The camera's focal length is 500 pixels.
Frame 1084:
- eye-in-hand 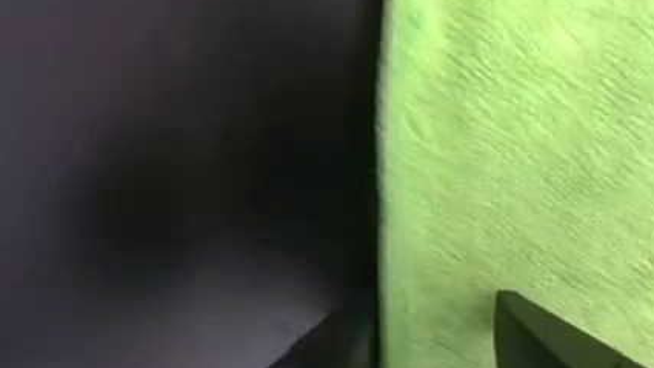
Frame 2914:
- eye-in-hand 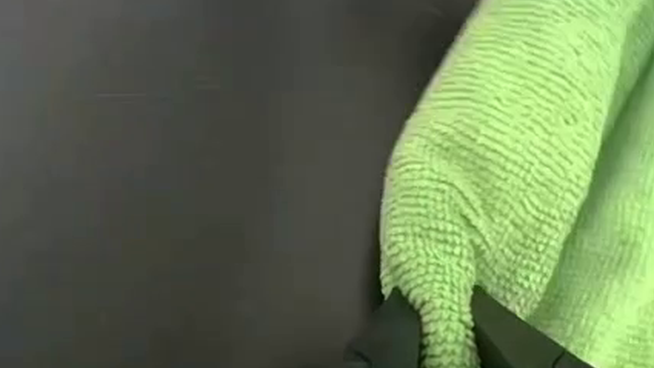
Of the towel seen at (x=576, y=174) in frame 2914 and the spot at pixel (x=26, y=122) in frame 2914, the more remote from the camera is the spot at pixel (x=26, y=122) in frame 2914.
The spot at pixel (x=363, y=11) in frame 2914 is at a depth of 15.5 cm.
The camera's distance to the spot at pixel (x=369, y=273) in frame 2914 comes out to 12.3 cm.
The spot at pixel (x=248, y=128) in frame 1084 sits 10.1 cm from the camera.
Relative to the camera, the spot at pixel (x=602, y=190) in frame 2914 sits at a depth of 12.2 cm.
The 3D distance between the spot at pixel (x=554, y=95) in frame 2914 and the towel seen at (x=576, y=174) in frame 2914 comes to 1.8 cm.
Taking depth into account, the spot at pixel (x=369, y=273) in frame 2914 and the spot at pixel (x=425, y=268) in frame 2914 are 3.5 cm apart.
